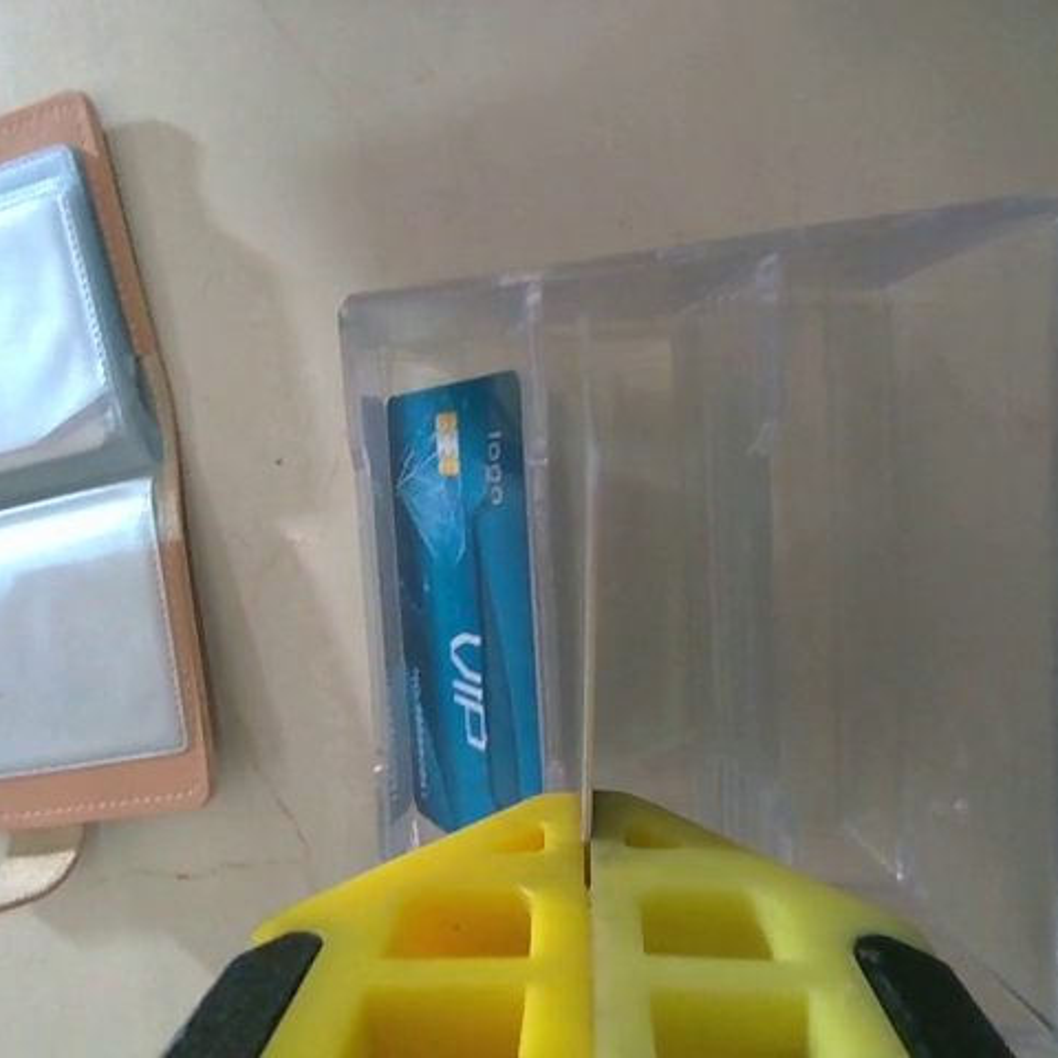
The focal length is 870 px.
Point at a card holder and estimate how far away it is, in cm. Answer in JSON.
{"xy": [38, 644], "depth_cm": 19.3}
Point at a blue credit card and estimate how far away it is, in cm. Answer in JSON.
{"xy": [455, 435], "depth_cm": 14.3}
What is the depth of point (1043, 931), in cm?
15.2
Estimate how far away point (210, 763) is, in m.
0.186
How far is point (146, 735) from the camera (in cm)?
18.7
